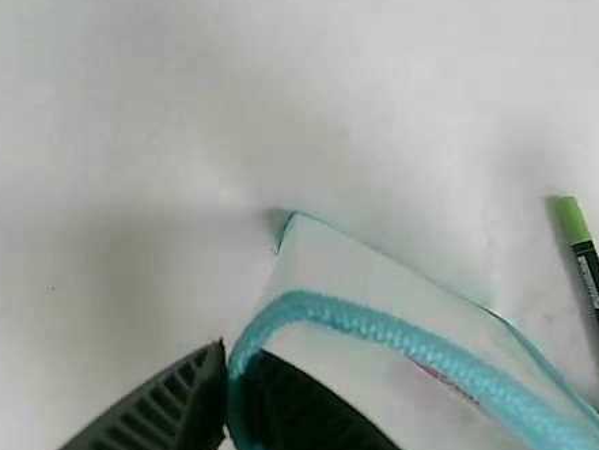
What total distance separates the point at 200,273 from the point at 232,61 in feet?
0.37

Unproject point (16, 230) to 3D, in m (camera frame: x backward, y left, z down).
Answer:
(-0.295, 0.139, 0.003)

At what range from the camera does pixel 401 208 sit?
315 millimetres

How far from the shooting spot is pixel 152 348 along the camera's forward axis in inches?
11.52

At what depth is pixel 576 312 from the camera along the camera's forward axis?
1.033 feet

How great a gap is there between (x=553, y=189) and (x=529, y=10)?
101 millimetres

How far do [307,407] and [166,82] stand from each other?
0.779 ft

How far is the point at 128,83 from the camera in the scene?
313mm

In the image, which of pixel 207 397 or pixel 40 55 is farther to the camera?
pixel 40 55

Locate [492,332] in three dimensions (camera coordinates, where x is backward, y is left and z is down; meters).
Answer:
(-0.296, -0.091, 0.051)

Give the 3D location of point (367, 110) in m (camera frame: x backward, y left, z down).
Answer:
(-0.323, -0.035, -0.059)

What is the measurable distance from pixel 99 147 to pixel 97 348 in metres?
0.10

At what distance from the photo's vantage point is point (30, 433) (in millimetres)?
284

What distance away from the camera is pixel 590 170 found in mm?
333

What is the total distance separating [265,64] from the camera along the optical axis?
12.66 inches

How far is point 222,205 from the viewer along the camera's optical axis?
30.6 cm

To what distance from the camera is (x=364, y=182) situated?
31.6cm

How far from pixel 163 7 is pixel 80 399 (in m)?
0.20

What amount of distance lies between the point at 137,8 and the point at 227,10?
1.86 inches

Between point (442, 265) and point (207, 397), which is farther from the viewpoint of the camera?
point (442, 265)
